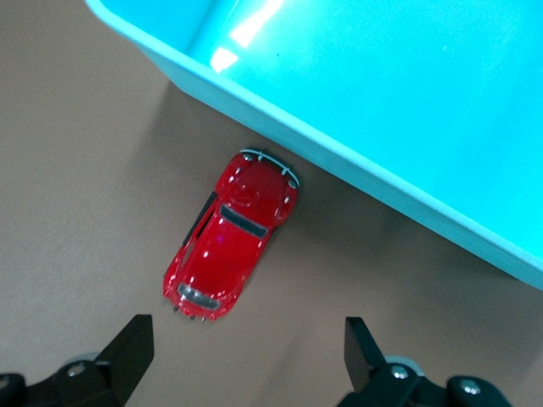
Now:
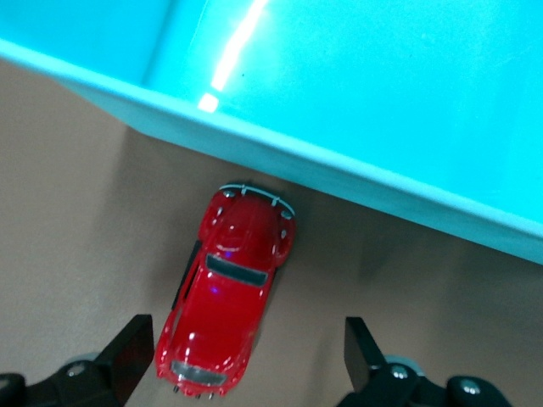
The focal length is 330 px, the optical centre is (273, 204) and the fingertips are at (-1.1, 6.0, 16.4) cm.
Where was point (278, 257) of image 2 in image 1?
[279, 218]
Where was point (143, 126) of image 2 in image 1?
[183, 85]
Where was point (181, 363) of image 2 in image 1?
[186, 286]
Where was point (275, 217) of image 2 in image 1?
[282, 184]
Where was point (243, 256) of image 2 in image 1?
[250, 211]
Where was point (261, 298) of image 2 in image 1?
[259, 248]
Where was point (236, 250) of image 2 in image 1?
[245, 206]
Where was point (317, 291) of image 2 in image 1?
[306, 253]
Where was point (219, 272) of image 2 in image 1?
[229, 220]
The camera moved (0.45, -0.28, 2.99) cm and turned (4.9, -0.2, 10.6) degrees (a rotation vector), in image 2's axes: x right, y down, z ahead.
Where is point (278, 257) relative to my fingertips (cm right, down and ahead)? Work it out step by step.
In image 1: (279, 218)
Lens distortion: small
Corrected for the turn = (279, 218) rotated by (-4.9, 0.2, -10.6) degrees = (285, 245)
Shift in y = 245 - 257 = -12 px
Pixels from centre = 245 - 204 = 41 px
Depth = (focal length * move down - pixels from centre * move ahead) / shift = (330 * (-0.28) - 41 * 2.99) / (-12) = (-92.4 - 122.59) / (-12) = -214.99 / (-12) = 17.9 cm
Right of the camera = (x - centre x) * depth / focal length = (278 - 273) * 17.9 / 330 = 0.3 cm
Down from the camera = (y - centre y) * depth / focal length = (257 - 204) * 17.9 / 330 = 2.9 cm
Offset = (right, down, depth) - fingertips = (0.3, 2.9, 17.9) - (-1.1, 6.0, 16.4) = (1.4, -3.1, 1.5) cm
Between the fingers? no
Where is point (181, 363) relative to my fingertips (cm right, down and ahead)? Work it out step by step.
In image 1: (186, 286)
Lens distortion: small
Corrected for the turn = (186, 286) rotated by (-4.9, 0.2, -10.6) degrees = (205, 332)
Shift in y = 332 - 363 = -31 px
Pixels from centre = 332 - 204 = 128 px
Depth = (focal length * move down - pixels from centre * move ahead) / shift = (330 * (-0.28) - 128 * 2.99) / (-31) = (-92.4 - 382.72) / (-31) = -475.12 / (-31) = 15.3 cm
Right of the camera = (x - centre x) * depth / focal length = (181 - 273) * 15.3 / 330 = -4.3 cm
Down from the camera = (y - centre y) * depth / focal length = (363 - 204) * 15.3 / 330 = 7.4 cm
Offset = (right, down, depth) - fingertips = (-4.3, 7.4, 15.3) - (-1.1, 6.0, 16.4) = (-3.2, 1.4, -1.1) cm
Between the fingers? maybe
